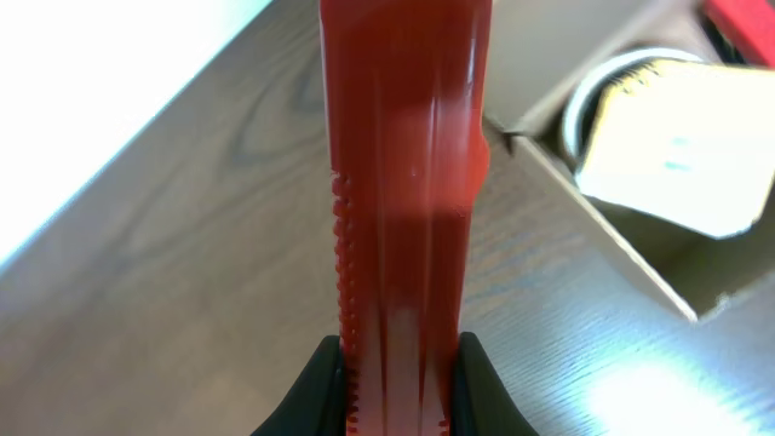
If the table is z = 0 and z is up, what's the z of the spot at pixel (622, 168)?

The spot at pixel (622, 168) is 103 millimeters above the table.

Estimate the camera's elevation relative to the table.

The camera is 332 millimeters above the table.

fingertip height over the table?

To bring its tips level with the table, the hand must descend 241 millimeters.

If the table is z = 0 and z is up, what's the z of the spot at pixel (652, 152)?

Measured up from the table, the spot at pixel (652, 152) is at 102 millimeters.

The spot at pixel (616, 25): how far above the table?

Relative to the table, the height of the spot at pixel (616, 25) is 92 millimeters.

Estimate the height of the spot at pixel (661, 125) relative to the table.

The spot at pixel (661, 125) is 102 millimeters above the table.

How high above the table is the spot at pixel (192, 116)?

Relative to the table, the height of the spot at pixel (192, 116) is 0 millimeters.

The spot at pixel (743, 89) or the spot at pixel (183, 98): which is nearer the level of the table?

The one that's lower is the spot at pixel (183, 98).

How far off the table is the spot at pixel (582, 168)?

Relative to the table, the height of the spot at pixel (582, 168) is 103 millimeters.

